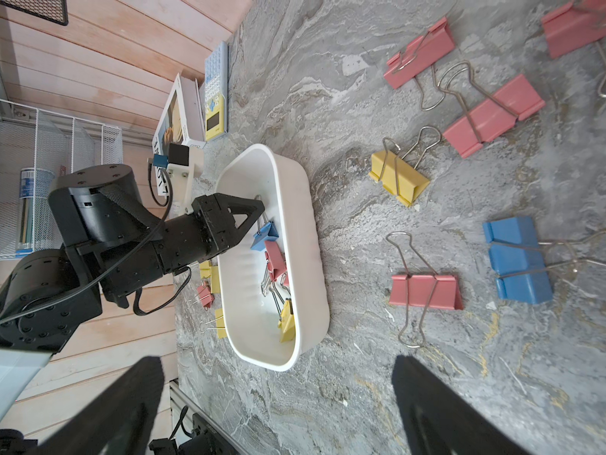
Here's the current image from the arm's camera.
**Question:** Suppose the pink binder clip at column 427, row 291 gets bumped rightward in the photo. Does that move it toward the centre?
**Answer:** no

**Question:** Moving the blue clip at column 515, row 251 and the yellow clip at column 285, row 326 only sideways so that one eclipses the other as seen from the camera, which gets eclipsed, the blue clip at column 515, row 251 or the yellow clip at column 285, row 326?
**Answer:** the yellow clip

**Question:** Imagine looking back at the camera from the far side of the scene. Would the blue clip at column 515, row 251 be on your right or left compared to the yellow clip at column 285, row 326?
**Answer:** left

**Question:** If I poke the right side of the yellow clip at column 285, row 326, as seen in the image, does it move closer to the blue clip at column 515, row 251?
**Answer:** no

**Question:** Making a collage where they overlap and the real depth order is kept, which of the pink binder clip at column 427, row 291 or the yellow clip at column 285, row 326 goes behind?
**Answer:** the yellow clip

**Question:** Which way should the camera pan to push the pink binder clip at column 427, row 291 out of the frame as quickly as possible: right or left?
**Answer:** left

